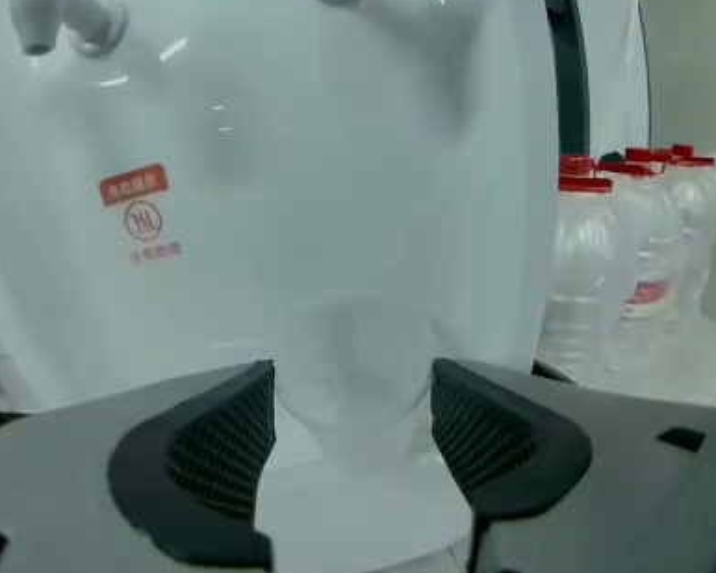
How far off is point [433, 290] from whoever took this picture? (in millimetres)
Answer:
159 millimetres
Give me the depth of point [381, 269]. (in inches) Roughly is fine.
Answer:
6 inches
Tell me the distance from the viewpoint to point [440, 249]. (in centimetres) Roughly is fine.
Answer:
15 centimetres
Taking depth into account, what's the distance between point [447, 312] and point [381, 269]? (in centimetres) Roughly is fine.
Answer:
5 centimetres
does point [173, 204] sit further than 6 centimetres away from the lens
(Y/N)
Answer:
Y
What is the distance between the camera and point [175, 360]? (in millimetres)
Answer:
140 millimetres
